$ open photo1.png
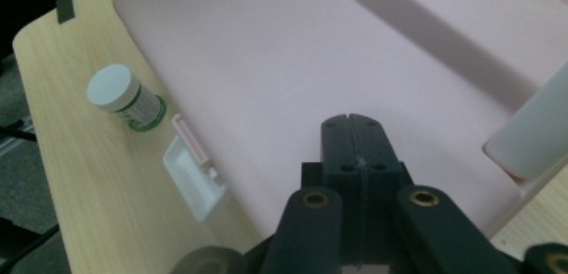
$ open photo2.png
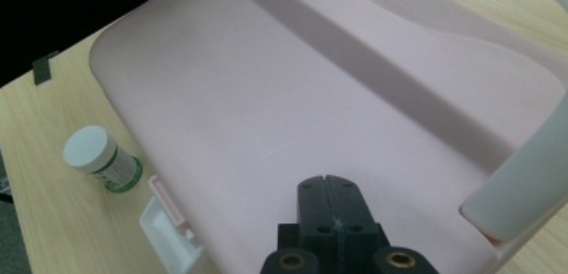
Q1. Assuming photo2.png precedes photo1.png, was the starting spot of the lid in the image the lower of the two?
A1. yes

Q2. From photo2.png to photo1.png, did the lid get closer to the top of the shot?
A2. yes

